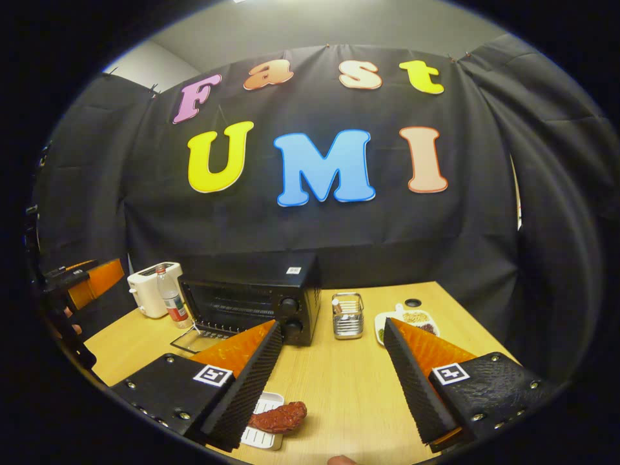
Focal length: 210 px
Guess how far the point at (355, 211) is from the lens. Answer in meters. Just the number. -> 0.658
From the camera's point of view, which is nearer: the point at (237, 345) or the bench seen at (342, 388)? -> point at (237, 345)
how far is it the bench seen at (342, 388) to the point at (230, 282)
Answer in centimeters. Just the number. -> 33.4
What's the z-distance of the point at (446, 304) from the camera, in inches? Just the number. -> 18.9
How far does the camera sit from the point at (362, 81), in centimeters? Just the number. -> 58.9
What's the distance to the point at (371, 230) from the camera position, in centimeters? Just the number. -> 65.9
